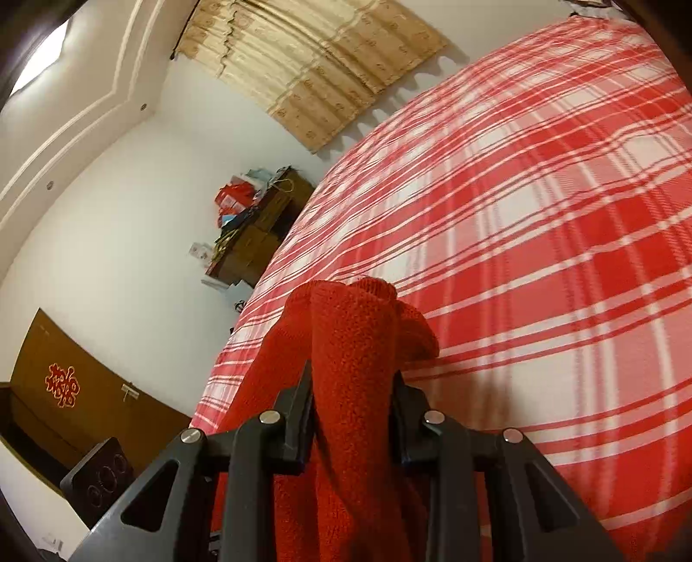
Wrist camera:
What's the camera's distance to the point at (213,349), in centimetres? 198.6
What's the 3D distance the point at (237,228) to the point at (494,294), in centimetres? 200.2
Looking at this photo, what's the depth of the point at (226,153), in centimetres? 232.6
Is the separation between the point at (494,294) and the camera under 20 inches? Yes
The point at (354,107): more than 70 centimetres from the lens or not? Yes
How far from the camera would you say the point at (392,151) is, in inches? 23.4
